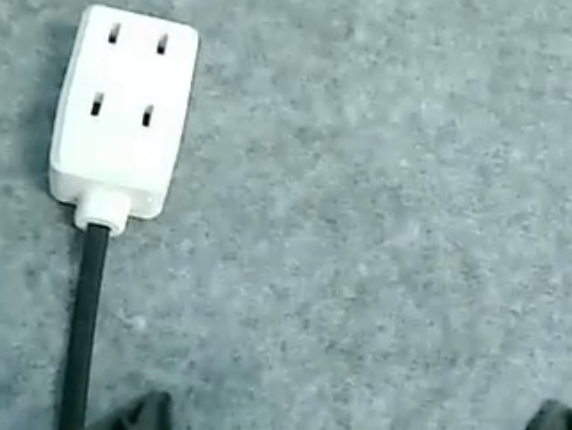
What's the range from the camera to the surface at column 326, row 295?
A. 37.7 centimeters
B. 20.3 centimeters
B
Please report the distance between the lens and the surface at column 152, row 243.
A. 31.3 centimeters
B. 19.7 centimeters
B
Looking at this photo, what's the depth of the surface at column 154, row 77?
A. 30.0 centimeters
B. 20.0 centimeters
B
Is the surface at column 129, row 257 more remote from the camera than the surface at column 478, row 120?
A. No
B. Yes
A
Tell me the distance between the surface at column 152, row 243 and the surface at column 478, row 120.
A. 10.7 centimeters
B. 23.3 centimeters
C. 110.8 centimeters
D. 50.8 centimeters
A
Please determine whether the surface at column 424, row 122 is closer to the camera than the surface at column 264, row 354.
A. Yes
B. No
B
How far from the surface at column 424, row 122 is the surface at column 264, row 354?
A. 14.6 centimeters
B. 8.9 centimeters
B
